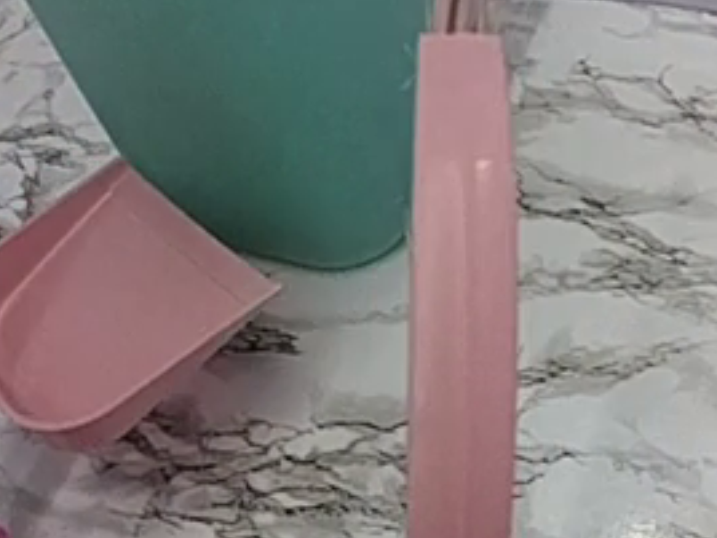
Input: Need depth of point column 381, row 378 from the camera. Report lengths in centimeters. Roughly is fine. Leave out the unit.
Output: 45
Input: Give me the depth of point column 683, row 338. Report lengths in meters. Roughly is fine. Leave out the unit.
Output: 0.43
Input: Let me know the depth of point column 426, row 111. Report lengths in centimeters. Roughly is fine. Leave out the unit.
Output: 9
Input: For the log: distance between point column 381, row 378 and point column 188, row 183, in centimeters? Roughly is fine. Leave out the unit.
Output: 14
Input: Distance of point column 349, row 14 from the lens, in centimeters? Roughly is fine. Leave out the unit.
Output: 38
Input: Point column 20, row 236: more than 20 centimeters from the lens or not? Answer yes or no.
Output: yes
